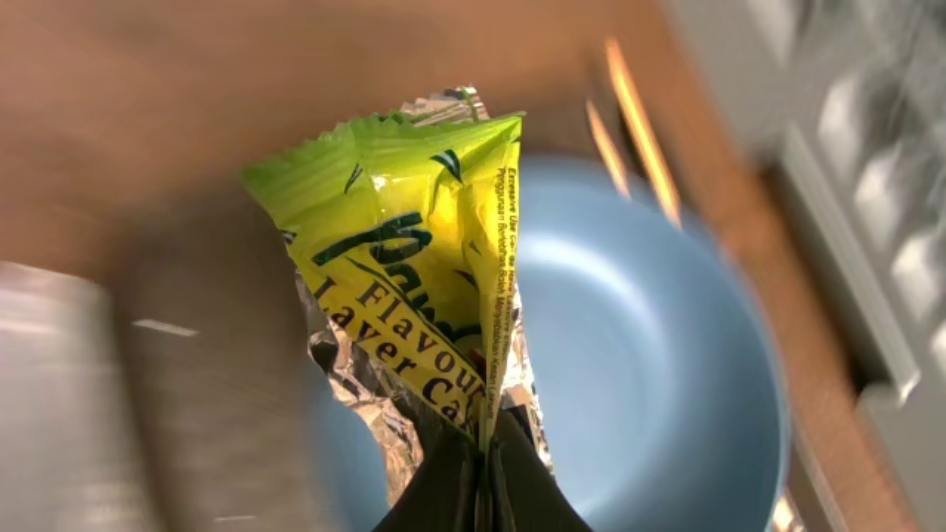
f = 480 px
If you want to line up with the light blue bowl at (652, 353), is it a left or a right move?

Right.

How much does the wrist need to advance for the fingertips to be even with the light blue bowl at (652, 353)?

Around 0.139 m.

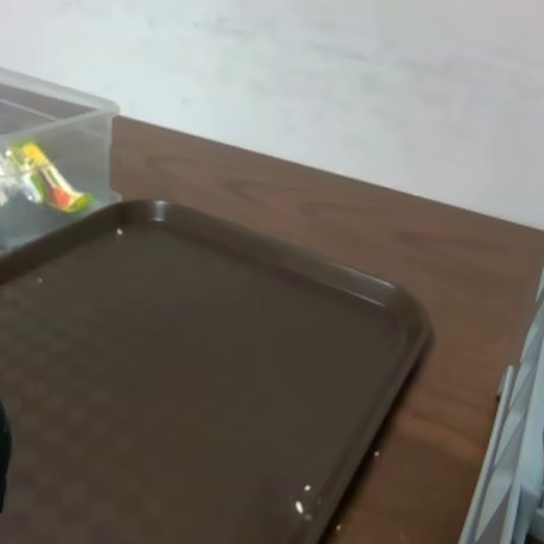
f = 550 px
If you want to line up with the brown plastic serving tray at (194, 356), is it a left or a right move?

Left.

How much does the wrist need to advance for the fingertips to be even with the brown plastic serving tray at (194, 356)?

Around 0.224 m.

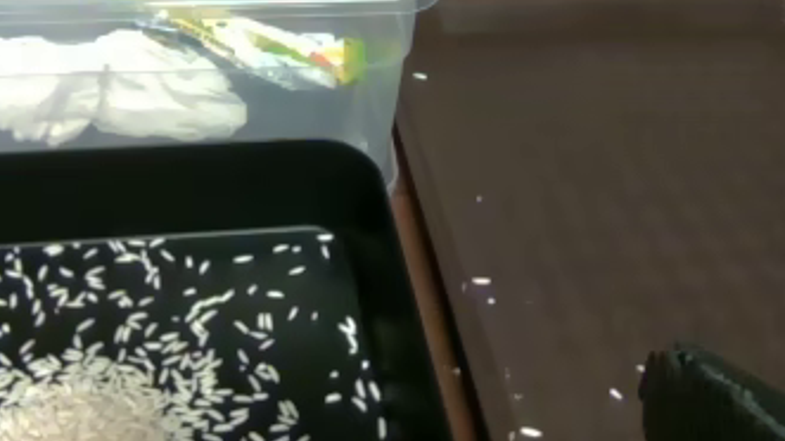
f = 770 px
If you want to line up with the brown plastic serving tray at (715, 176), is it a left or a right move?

Right.

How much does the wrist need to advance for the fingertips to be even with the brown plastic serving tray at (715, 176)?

Around 0.236 m.

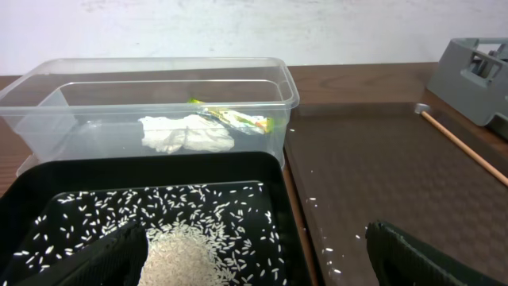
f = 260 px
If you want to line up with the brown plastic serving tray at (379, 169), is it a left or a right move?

Right.

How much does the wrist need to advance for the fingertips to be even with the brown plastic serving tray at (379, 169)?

Around 0.224 m.

